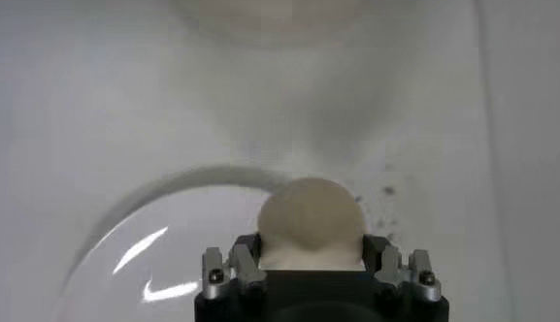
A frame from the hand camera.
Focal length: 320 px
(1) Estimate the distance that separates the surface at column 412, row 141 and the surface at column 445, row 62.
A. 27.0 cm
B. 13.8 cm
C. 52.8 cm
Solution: B. 13.8 cm
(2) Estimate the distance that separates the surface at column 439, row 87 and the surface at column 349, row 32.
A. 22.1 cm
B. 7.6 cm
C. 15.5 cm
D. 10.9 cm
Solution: C. 15.5 cm
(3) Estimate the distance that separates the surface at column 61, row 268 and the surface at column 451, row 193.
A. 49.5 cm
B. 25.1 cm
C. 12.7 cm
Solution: A. 49.5 cm
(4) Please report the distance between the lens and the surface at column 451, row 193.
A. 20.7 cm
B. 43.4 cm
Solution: B. 43.4 cm
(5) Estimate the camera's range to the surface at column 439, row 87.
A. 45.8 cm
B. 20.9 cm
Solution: A. 45.8 cm
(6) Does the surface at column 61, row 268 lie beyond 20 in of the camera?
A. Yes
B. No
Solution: B. No
